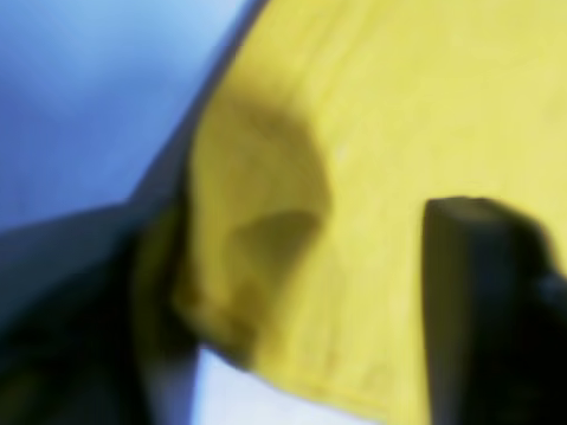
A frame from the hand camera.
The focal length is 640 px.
camera-to-spot at pixel x=140, y=156 distance: 0.106 metres
the spot at pixel x=88, y=110 camera depth: 0.103 metres
d(the spot at pixel x=543, y=81, the spot at pixel x=140, y=156): 0.100 metres
the spot at pixel x=37, y=27 depth from viewpoint: 0.100 metres
the spot at pixel x=387, y=304 z-depth: 0.129 metres
